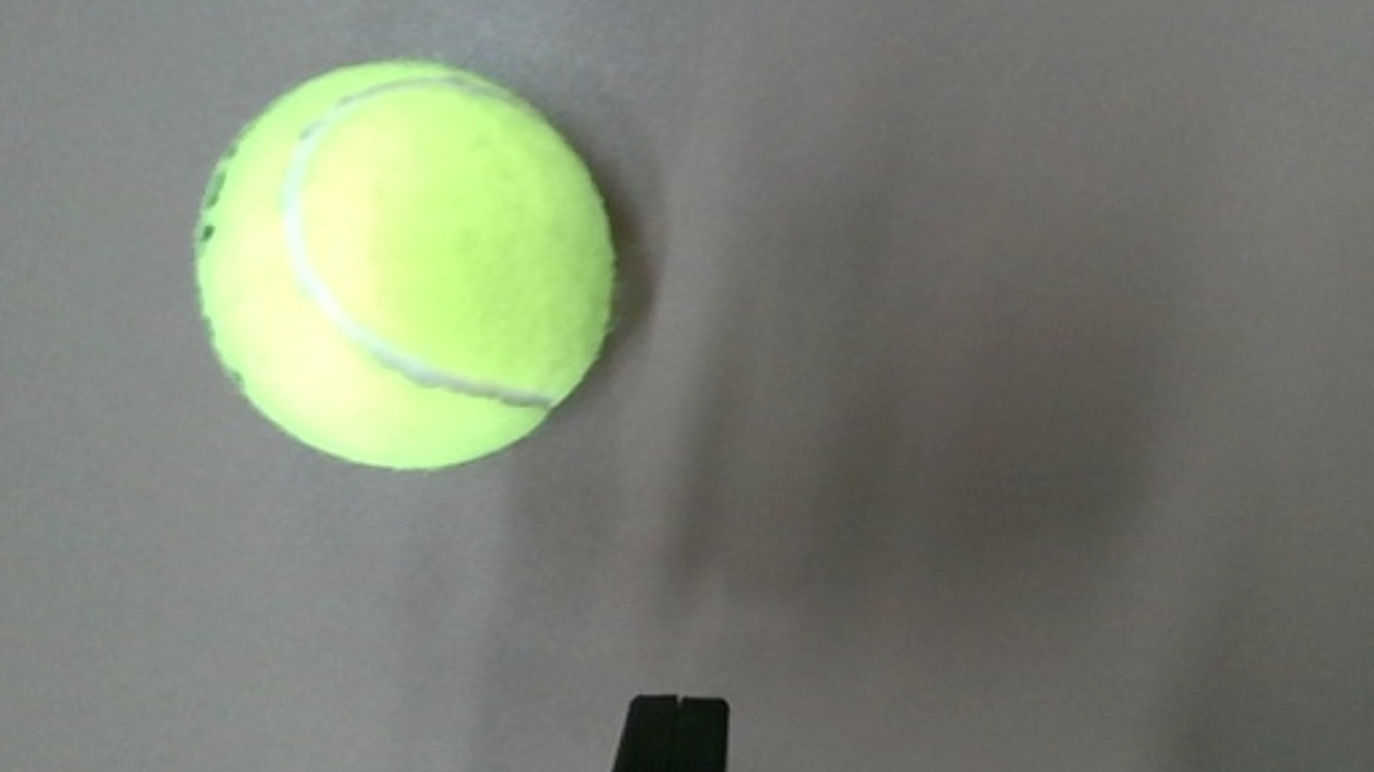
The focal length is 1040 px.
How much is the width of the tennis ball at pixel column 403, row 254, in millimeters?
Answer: ~63 mm
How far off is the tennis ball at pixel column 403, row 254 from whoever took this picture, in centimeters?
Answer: ~15.0 cm
